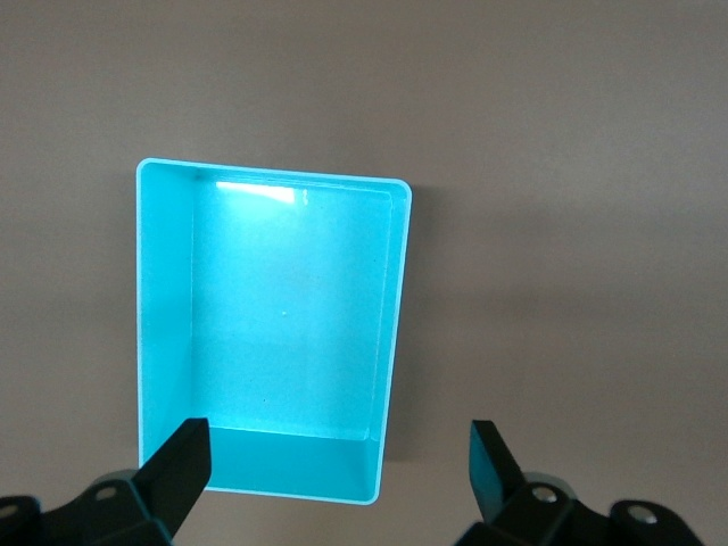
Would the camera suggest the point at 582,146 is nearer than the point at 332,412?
Yes

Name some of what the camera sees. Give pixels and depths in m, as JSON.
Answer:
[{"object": "blue container", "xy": [273, 329], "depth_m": 0.511}]

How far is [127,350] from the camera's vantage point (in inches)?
20.37

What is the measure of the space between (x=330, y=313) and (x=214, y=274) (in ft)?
0.455

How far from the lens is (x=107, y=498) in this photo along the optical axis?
0.334 ft

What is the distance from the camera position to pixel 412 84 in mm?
460

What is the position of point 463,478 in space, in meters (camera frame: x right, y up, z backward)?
(0.120, -0.250, -0.548)

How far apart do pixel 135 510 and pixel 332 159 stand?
418mm

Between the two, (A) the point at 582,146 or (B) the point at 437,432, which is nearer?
(A) the point at 582,146

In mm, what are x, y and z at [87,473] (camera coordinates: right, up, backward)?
(-352, -246, -549)

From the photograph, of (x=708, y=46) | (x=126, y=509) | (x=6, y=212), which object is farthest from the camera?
(x=6, y=212)

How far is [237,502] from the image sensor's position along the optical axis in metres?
0.556

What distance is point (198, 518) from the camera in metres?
0.561

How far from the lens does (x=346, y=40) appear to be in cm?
45.2

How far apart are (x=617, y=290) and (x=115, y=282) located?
0.574 metres

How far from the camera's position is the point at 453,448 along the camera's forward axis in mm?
540

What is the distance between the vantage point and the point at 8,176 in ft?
1.572

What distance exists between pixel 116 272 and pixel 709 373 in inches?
27.71
